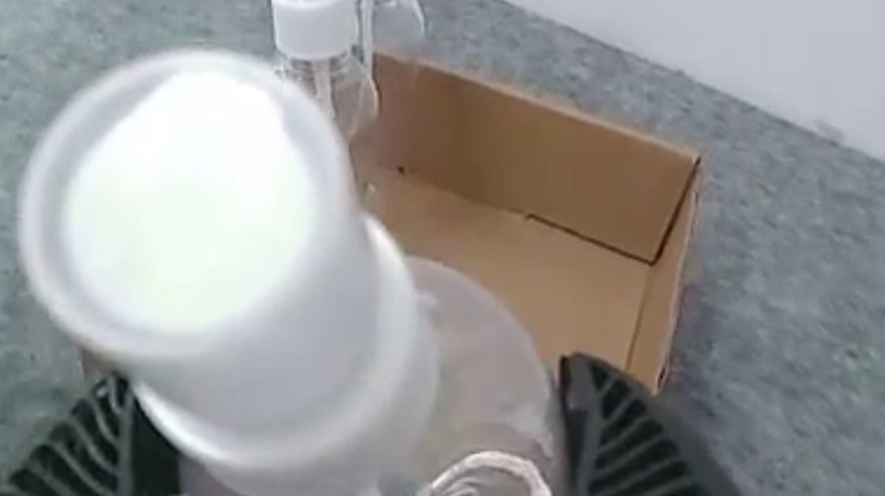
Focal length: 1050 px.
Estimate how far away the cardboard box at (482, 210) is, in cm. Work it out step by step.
True size ≈ 14.8 cm
Edge pixels: (371, 176), (681, 273)
Size in pixels = sqrt((681 - 371)^2 + (273 - 176)^2) = 325 px
Distance = focal length * true size / size in pixels = 1050 * 14.8 / 325 = 47.8 cm
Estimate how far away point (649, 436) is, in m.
0.108
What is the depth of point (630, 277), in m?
0.463
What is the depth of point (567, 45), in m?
0.612
